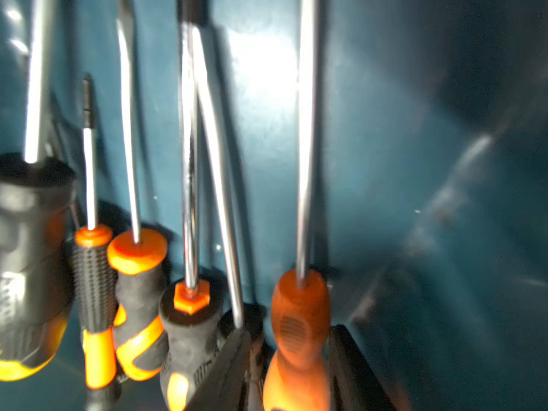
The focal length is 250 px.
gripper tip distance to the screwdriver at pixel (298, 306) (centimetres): 1.9
